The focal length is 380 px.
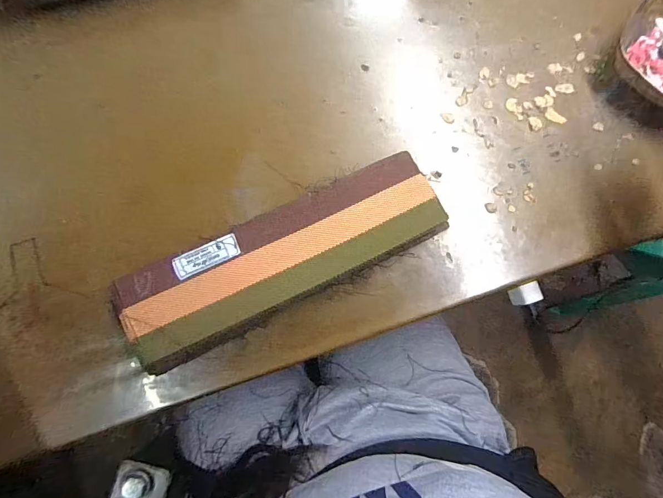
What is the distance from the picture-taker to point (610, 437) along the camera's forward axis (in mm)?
1014

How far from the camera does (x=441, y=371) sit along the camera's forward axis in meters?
0.464

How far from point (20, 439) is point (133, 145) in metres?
0.299

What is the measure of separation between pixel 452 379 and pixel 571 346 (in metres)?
0.845

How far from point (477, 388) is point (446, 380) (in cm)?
6.0

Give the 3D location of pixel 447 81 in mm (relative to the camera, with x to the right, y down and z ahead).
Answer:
(127, -180, 404)

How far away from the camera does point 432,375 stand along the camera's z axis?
1.492 feet

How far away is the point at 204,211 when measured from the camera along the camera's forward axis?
1.301 feet

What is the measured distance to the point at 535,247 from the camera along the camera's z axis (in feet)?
1.225

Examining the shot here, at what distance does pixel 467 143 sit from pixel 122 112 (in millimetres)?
365

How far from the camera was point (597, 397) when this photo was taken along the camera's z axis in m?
1.042

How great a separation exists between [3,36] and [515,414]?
1312 millimetres

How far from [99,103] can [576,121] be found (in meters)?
0.510

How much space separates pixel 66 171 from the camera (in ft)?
1.316

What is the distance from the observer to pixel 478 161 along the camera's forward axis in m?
0.391

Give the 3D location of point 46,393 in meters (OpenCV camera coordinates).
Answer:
(-0.259, 0.133, 0.364)

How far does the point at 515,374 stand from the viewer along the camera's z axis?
108.0cm

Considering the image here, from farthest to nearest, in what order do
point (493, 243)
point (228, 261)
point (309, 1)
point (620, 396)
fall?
1. point (620, 396)
2. point (309, 1)
3. point (493, 243)
4. point (228, 261)

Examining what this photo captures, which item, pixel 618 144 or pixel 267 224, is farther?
pixel 618 144

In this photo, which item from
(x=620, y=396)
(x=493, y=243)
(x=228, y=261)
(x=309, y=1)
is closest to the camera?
(x=228, y=261)

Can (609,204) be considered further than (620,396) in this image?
No

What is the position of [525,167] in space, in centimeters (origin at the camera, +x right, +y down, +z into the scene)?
(20.9, -8.6, 38.9)

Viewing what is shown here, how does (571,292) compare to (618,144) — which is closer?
(618,144)
